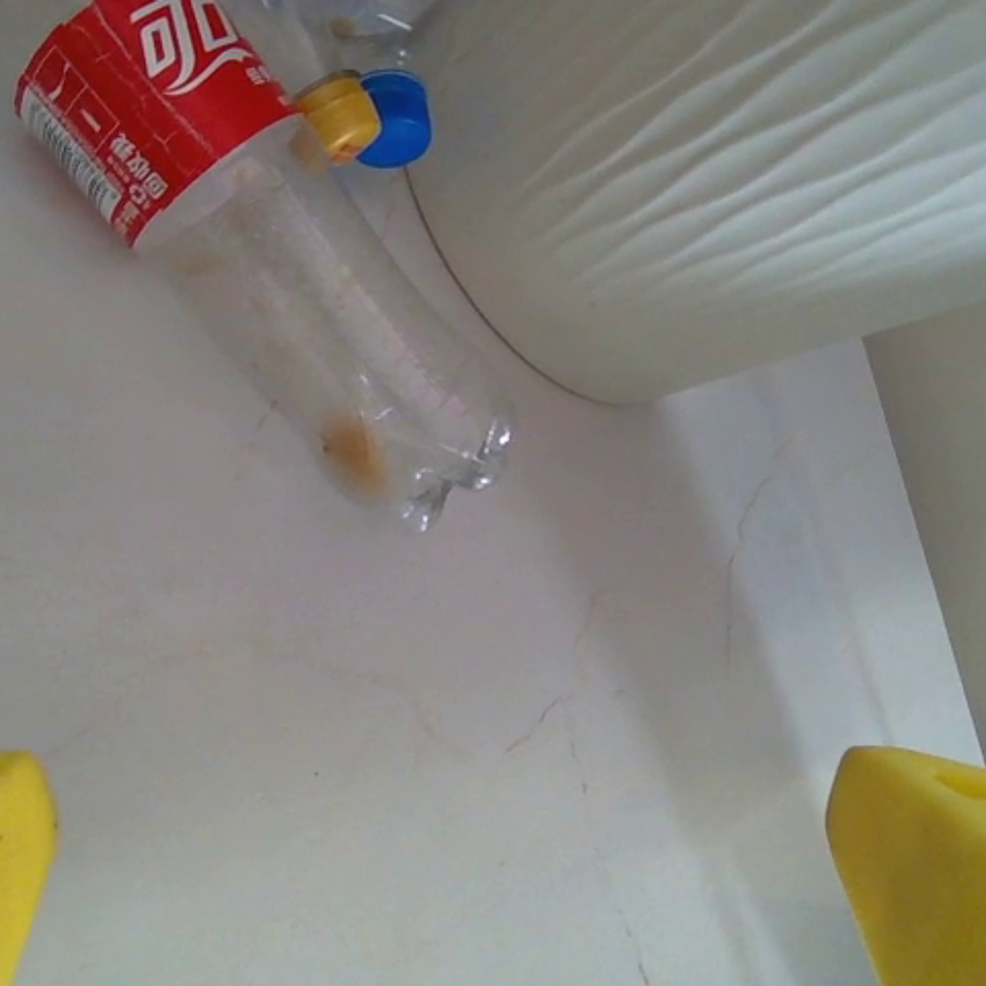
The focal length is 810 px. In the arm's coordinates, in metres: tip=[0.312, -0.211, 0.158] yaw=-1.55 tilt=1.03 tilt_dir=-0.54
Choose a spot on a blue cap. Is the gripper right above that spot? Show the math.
Blue cap: at (399, 97)
Spot straight below the gripper: (55, 799)
Error right in the picture ≈ 0.063 m
Error up in the picture ≈ 0.222 m
Picture right, in the arm's axes = (cos(yaw), sin(yaw)) = (cos(-1.55), sin(-1.55)) = (0.021, -1.000)
Picture up, in the arm's axes = (-sin(yaw), cos(yaw)) = (1.000, 0.021)
Move = error right * picture right + error up * picture up = 0.063 * (0.021, -1.000) + 0.222 * (1.000, 0.021) = (0.223, -0.058) m
Goal = tip + move = (0.312, -0.211) + (0.223, -0.058) = (0.535, -0.269) m
Length of the move = sqrt(0.223^2 + (-0.058)^2) = 0.230 m
Lined up (within 0.02 m)? 0.230 >= 0.02, so no
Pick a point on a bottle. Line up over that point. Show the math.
Bottle: at (148, 97)
Spot straight below the gripper: (55, 799)
Error right in the picture ≈ -0.020 m (measured parallel to the ground, though from here the point appears right of the landing spot)
Error up in the picture ≈ 0.161 m
Picture right, in the arm's axes = (cos(yaw), sin(yaw)) = (cos(-1.55), sin(-1.55)) = (0.021, -1.000)
Picture up, in the arm's axes = (-sin(yaw), cos(yaw)) = (1.000, 0.021)
Move = error right * picture right + error up * picture up = -0.020 * (0.021, -1.000) + 0.161 * (1.000, 0.021) = (0.161, 0.023) m
Goal = tip + move = (0.312, -0.211) + (0.161, 0.023) = (0.473, -0.188) m
Length of the move = sqrt(0.161^2 + 0.023^2) = 0.163 m
Lined up already (within 0.02 m)? 0.163 >= 0.02, so no
